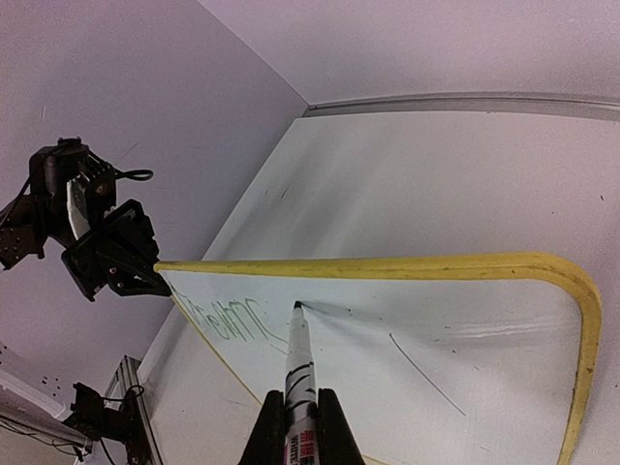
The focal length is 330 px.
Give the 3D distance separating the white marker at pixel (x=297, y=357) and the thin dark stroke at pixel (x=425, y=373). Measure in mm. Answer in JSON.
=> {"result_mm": 68}
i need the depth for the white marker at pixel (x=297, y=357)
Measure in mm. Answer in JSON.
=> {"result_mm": 108}
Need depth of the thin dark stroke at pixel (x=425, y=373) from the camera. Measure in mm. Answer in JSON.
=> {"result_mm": 136}
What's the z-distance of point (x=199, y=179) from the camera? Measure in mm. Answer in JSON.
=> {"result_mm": 685}
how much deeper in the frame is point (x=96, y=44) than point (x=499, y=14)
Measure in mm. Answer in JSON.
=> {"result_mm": 221}
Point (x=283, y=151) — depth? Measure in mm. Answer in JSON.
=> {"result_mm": 698}
